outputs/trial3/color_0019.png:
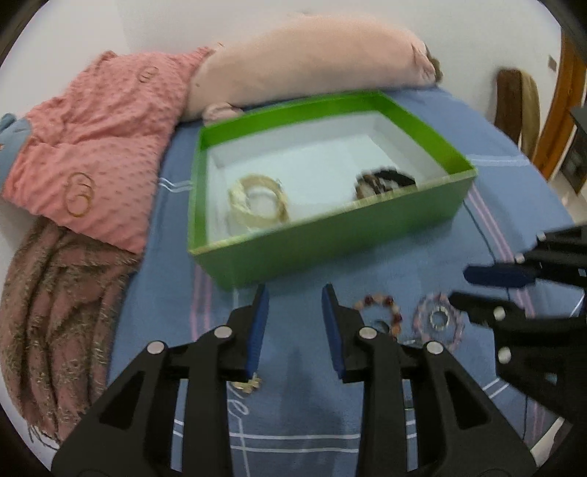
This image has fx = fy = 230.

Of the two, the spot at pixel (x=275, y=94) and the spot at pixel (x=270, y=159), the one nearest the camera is the spot at pixel (x=270, y=159).
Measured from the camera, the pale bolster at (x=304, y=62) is 35.8 centimetres away.
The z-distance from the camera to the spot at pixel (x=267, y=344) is 17.2 centimetres.
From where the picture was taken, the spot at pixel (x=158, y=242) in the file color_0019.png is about 24.7 centimetres away.
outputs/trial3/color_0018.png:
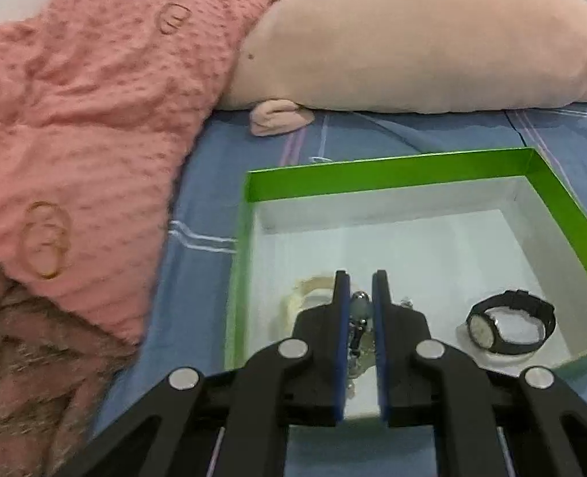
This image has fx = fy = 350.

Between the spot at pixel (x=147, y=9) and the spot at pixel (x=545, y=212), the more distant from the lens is the spot at pixel (x=147, y=9).
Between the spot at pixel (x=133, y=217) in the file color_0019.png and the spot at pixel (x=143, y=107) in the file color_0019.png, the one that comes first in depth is the spot at pixel (x=133, y=217) in the file color_0019.png.
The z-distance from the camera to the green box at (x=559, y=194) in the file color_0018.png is 24.0 centimetres.
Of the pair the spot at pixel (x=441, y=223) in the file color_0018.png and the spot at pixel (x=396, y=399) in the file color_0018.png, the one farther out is the spot at pixel (x=441, y=223) in the file color_0018.png.
